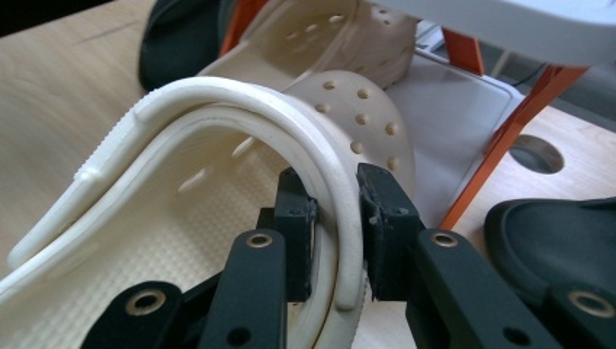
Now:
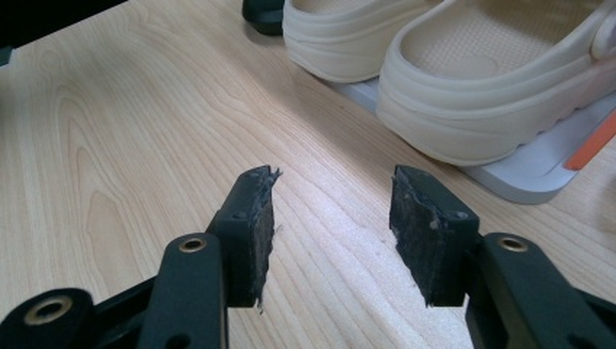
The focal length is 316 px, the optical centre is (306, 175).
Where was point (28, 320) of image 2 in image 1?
on the gripper
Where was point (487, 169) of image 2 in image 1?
hidden
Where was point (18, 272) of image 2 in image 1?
out of view
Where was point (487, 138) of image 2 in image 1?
hidden
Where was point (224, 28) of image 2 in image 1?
[117, 91]
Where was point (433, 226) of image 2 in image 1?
on the gripper
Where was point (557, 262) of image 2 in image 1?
hidden
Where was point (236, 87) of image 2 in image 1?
hidden
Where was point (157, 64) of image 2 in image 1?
[35, 135]
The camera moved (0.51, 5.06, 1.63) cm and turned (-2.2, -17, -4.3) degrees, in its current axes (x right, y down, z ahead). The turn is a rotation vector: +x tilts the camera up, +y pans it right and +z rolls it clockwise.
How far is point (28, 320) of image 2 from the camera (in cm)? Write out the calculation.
Same point in image 1: it moves with the camera, so can't triangulate
Estimated depth ≈ 5.3 cm
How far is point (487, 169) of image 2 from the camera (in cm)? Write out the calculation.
Same point in image 1: hidden, so can't triangulate
Estimated depth ≈ 17.5 cm
